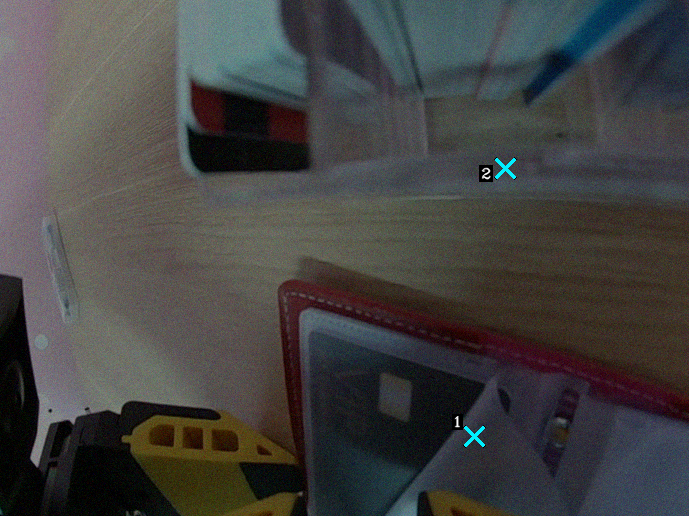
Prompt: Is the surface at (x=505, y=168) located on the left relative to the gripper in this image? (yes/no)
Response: no

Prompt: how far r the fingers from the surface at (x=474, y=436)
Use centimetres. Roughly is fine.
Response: 3 centimetres in a straight line.

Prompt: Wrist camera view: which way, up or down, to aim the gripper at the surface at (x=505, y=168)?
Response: I'd say up.

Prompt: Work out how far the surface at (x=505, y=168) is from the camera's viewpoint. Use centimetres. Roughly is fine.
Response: Looks like 8 centimetres.

